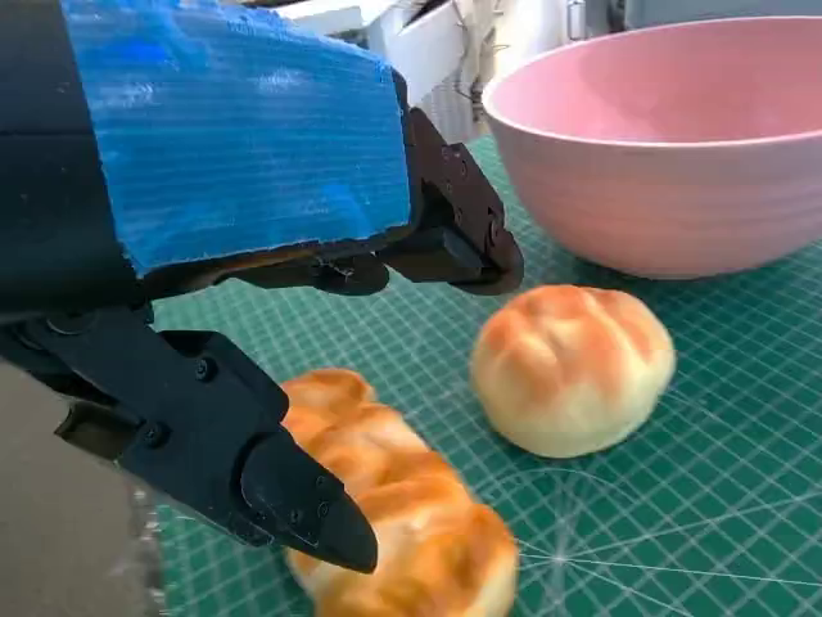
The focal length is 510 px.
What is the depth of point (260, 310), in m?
0.325
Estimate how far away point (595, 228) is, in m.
0.228
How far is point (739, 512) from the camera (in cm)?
16.9
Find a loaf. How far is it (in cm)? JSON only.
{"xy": [392, 508], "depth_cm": 14.4}
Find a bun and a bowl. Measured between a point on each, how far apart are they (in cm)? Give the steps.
Bun: at (572, 369), depth ≈ 18.0 cm
Bowl: at (667, 154), depth ≈ 18.2 cm
Offset across the image ≈ 8.6 cm
Depth offset = 18.2 - 18.0 = 0.2 cm
Total distance = √(offset across the image² + depth offset²) = √(8.6² + 0.2²) = 8.6 cm
